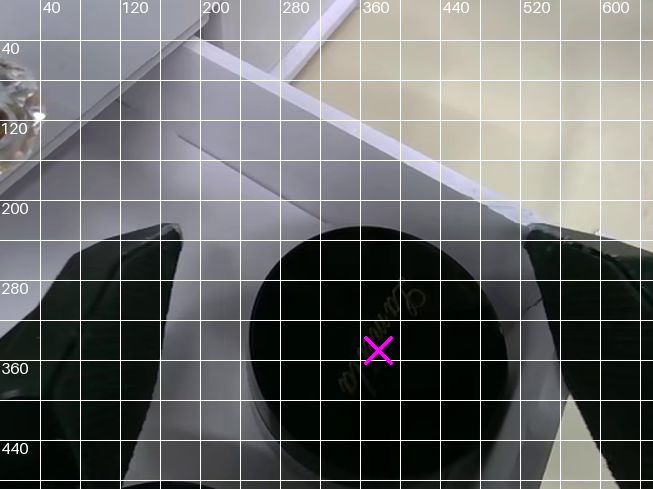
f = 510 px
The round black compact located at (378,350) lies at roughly 8.5 cm from the camera.
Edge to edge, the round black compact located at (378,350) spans 4.3 cm.
